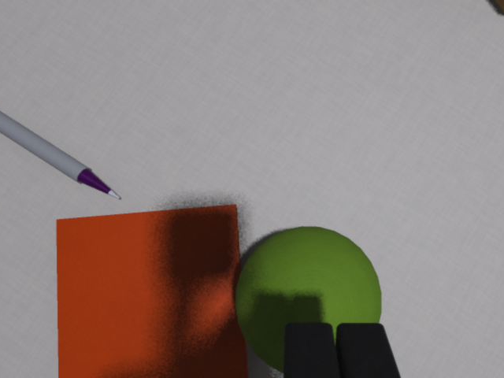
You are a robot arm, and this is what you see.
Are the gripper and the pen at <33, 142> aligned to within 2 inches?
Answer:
no
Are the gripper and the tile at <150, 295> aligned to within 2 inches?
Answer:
no
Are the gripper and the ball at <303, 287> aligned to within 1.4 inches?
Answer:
yes
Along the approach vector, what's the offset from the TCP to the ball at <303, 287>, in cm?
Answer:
4.4 centimeters
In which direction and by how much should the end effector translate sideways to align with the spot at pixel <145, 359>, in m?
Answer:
left: 0.074 meters
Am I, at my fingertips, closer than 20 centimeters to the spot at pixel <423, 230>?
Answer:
yes
